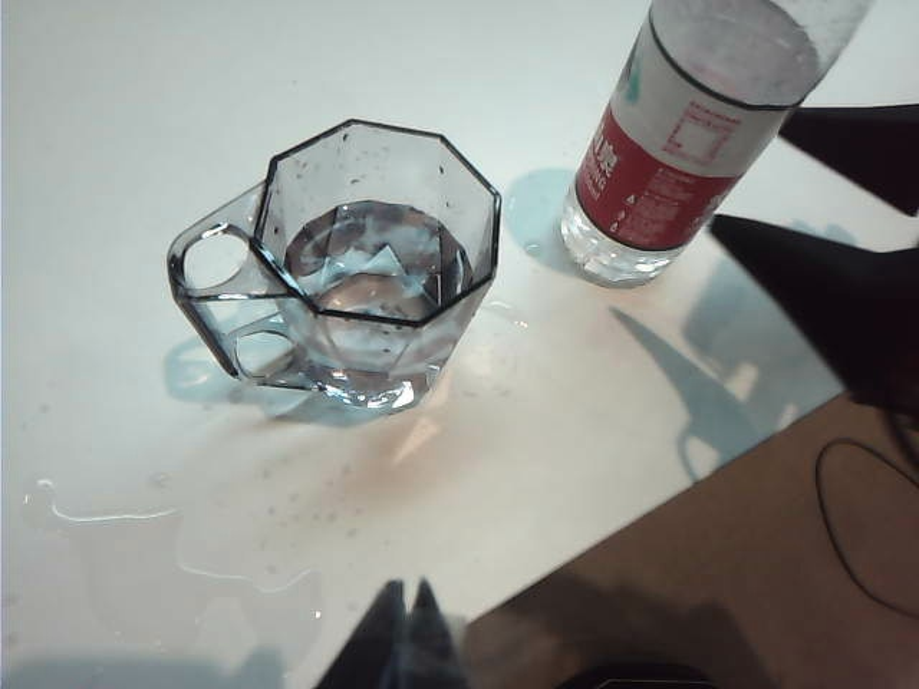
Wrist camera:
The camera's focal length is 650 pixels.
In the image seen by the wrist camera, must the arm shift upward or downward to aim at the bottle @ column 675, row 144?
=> up
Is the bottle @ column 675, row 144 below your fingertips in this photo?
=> no
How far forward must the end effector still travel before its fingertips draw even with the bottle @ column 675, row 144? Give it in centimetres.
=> 18.9
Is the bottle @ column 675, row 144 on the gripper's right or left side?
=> right
